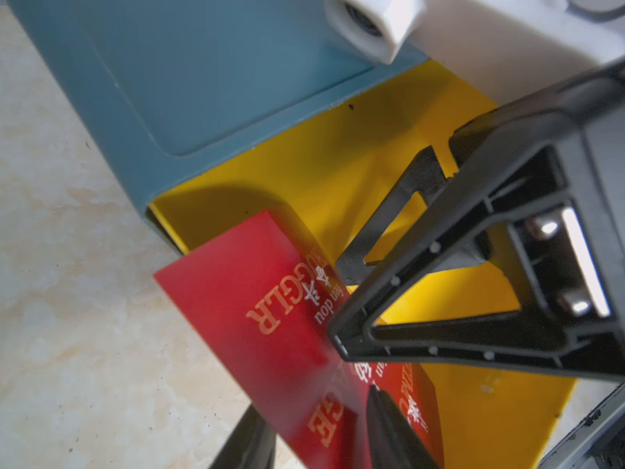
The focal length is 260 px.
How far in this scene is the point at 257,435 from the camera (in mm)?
67

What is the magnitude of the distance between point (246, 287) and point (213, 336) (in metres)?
0.018

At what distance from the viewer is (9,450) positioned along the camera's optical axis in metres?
0.205

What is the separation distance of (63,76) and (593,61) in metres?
0.148

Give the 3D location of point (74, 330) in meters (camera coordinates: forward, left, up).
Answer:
(0.238, 0.219, -0.083)

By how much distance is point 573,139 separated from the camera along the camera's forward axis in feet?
0.177

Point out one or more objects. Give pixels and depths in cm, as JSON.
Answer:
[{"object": "tilted postcards", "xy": [240, 292], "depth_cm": 8.0}]

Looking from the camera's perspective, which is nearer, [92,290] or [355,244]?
[355,244]

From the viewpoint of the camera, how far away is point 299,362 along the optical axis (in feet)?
0.275

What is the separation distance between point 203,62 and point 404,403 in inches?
6.16

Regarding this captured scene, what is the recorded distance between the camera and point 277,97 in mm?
96

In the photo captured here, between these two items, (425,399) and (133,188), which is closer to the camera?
(133,188)

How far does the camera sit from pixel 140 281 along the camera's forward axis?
10.39 inches

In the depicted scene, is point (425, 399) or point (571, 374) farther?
point (425, 399)

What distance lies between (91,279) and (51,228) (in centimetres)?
6.1

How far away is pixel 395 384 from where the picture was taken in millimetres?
124

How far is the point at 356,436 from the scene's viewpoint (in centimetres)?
8.5

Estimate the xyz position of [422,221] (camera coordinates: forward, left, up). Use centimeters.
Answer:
(7.5, -3.2, 0.3)
